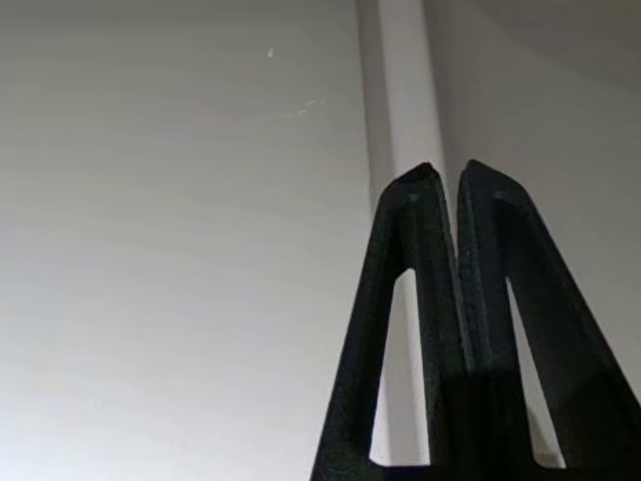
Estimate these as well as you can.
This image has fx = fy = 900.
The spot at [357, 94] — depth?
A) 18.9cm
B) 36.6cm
B)
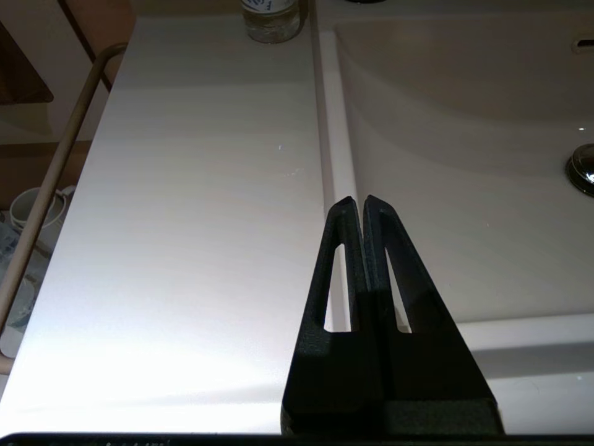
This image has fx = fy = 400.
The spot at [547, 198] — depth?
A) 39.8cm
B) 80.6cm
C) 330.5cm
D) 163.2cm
A)
